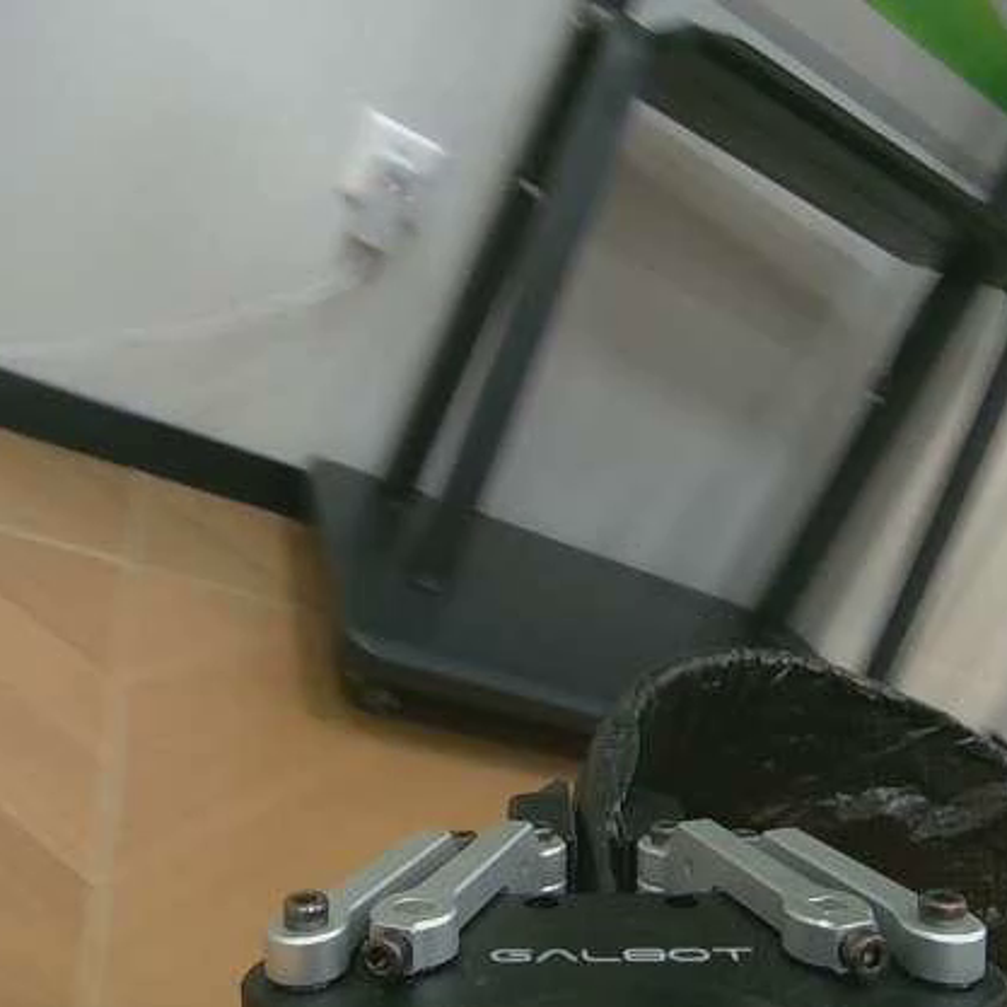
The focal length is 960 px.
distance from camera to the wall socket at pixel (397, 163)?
37.7 inches

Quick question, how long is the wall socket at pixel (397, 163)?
4.9 inches

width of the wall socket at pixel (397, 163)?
3.3 inches

